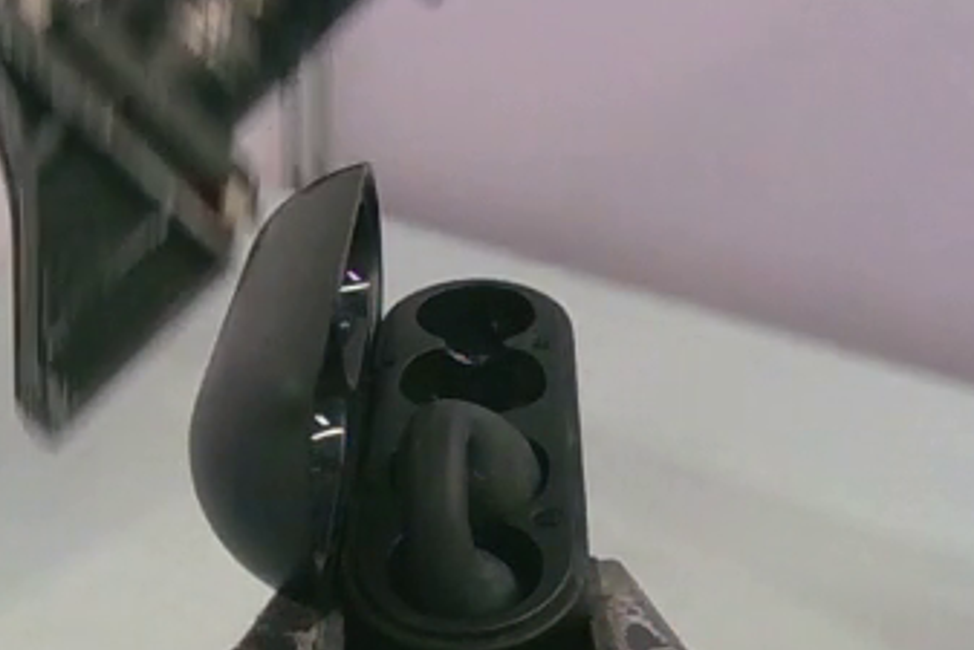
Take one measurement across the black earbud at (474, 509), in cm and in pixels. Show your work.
Physical size ≈ 1.2 cm
Edge pixels: (401, 508), (523, 511)
Apparent size = √((523 - 401)² + (511 - 508)²) = 122 px
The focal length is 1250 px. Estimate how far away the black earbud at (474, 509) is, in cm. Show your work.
Depth = focal length · physical size / apparent size = 1250 · 1.2 / 122 = 12.3 cm
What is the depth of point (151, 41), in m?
0.354
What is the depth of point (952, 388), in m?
0.773
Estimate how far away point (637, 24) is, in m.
0.850
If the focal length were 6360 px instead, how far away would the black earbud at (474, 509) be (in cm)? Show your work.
Depth = focal length · physical size / apparent size = 6360 · 1.2 / 122 = 62.6 cm
